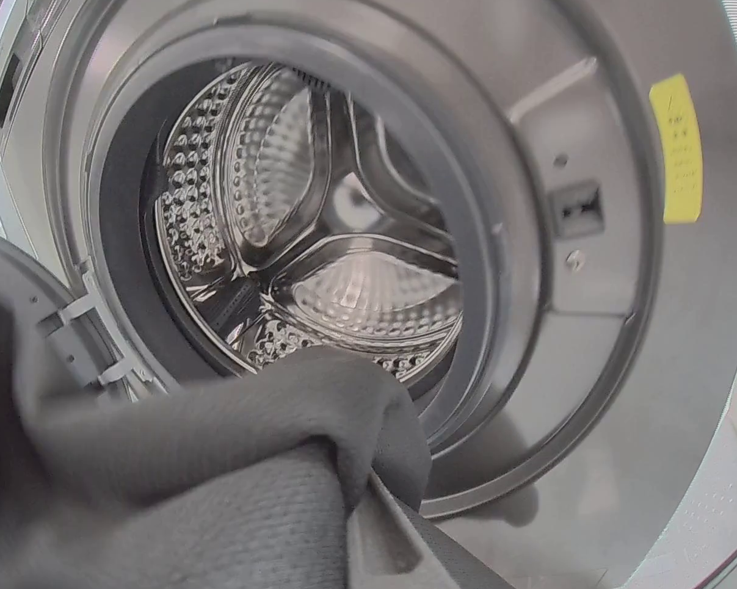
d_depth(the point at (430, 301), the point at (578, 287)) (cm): 34.4
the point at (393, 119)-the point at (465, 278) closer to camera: point at (393, 119)
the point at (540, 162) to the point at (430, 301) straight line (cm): 36.6
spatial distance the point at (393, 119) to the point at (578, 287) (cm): 10.9
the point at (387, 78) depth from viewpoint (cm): 11.3
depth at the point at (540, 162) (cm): 11.7
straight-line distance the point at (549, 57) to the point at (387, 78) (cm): 6.5
